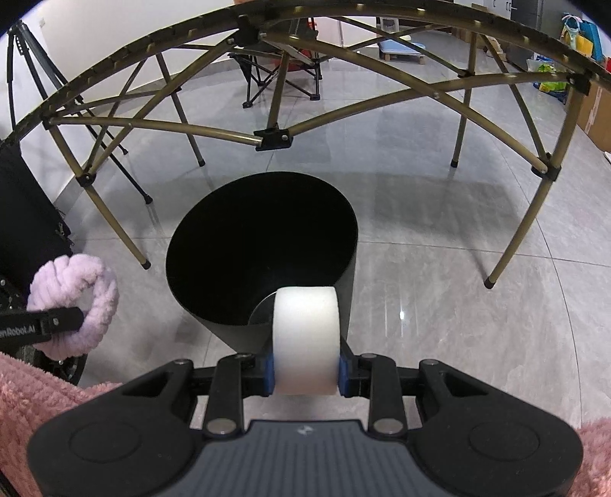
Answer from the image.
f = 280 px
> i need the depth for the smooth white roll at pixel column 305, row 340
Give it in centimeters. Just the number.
11.2
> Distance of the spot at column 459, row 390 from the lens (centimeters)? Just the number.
7.3
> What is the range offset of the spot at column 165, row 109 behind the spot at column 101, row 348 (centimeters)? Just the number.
79.2
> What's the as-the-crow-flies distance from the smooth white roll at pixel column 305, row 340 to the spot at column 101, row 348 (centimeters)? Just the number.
68.0
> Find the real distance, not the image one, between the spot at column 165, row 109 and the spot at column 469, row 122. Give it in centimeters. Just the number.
161.8
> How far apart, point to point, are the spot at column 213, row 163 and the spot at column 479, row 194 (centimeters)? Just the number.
83.9
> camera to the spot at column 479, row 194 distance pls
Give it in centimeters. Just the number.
67.0
